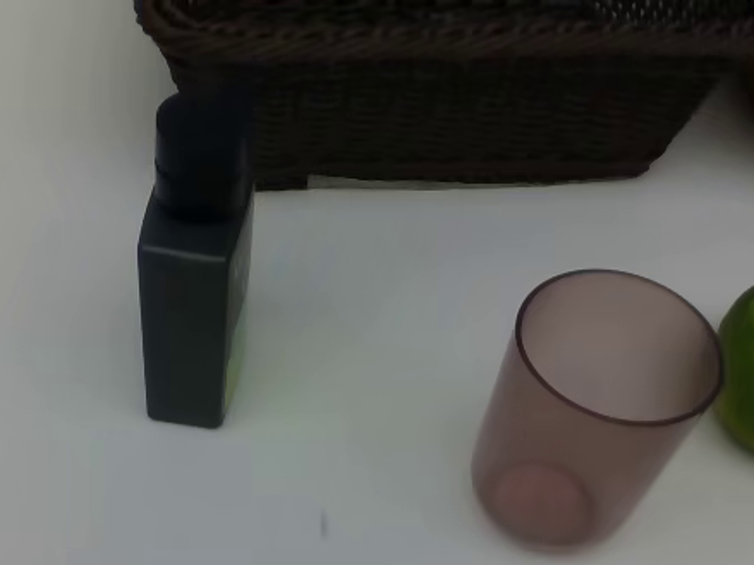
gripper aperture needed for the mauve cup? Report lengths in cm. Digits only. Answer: 6.6
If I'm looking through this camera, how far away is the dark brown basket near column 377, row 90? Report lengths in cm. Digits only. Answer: 48.7
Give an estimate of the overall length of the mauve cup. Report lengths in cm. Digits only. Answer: 10.7
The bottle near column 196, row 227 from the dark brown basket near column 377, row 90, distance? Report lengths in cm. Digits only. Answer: 16.4
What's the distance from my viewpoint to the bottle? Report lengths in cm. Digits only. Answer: 36.9
